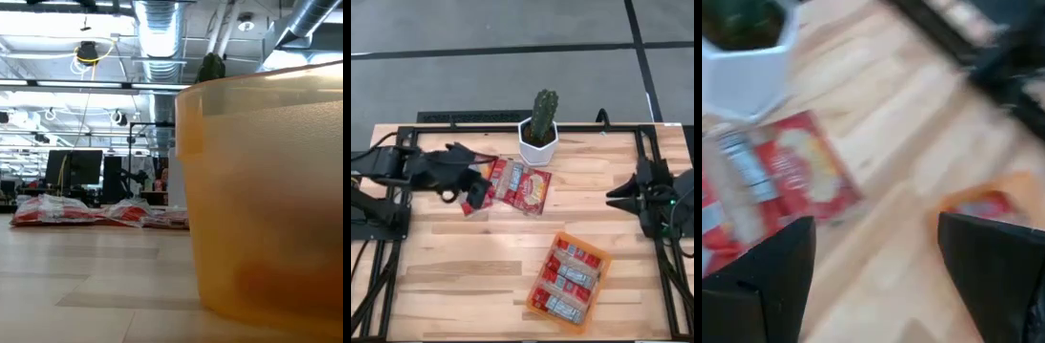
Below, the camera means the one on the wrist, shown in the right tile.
[request] Range to the loose packets seen at (702, 191)? Measure in cm. Digits only.
[reply] 38.4
[request] Left or right of the gripper: the loose packets seen at (702, 191)?
[reply] left
